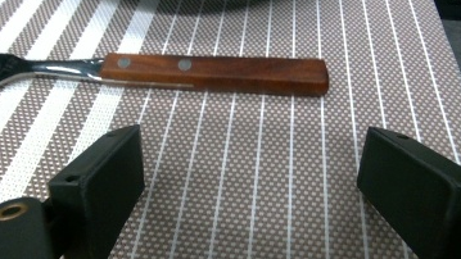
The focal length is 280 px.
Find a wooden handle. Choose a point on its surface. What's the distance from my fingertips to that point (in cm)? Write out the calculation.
Where the fingertips would meet: pixel (245, 145), depth ≈ 11.2 cm
Wooden handle: pixel (280, 76), depth ≈ 11.9 cm
Ahead = object depth − fingertip depth = 11.9 − 11.2 = 0.7 cm
Right of the fingertips ≈ 1.6 cm
Down from the fingertips ≈ -2.9 cm
Straight-line distance = √(ahead² + right² + down²) = √(0.7² + 1.6² + (-2.9)²) = 3.4 cm
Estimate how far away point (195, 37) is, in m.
0.14
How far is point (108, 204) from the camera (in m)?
0.07
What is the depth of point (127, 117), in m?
0.12
